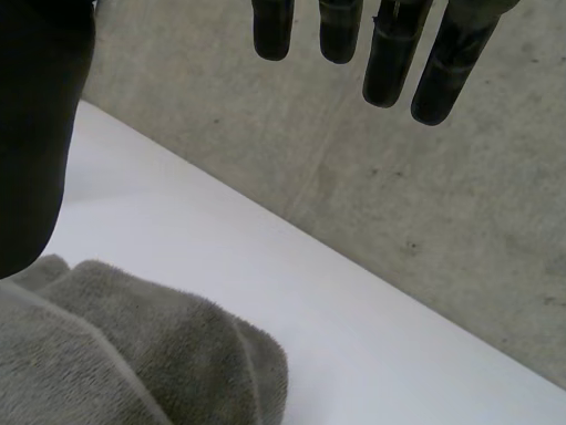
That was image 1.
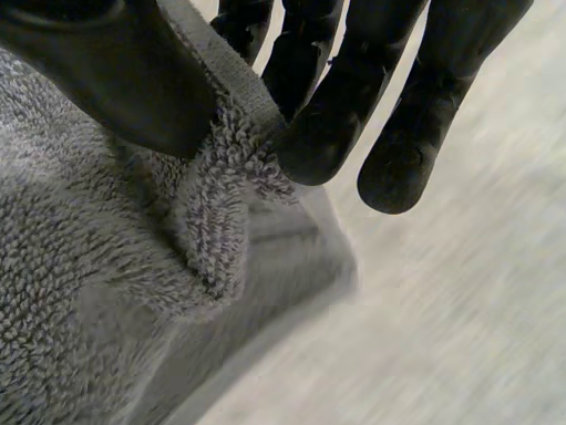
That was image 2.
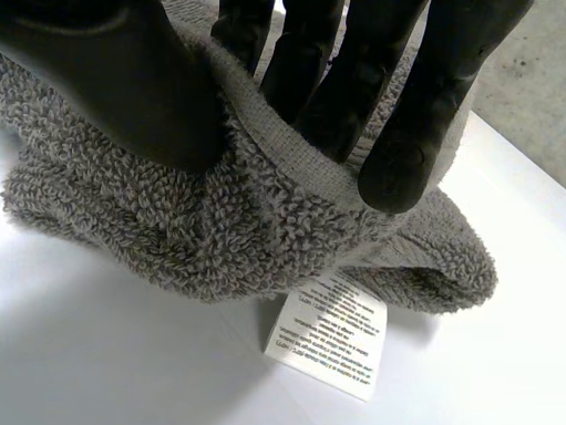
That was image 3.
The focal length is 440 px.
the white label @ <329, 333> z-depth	17.4 centimeters
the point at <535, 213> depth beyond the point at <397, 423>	26.1 centimeters
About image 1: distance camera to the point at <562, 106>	61.6 centimeters
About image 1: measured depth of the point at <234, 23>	78.0 centimeters
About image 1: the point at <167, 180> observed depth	71.2 centimeters
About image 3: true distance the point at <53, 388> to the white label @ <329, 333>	10.0 centimeters
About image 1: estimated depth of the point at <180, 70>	83.9 centimeters
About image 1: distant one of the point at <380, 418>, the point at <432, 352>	The point at <432, 352>
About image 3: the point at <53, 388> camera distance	11.8 centimeters
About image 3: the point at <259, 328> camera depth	16.0 centimeters
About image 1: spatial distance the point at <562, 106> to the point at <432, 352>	37.9 centimeters
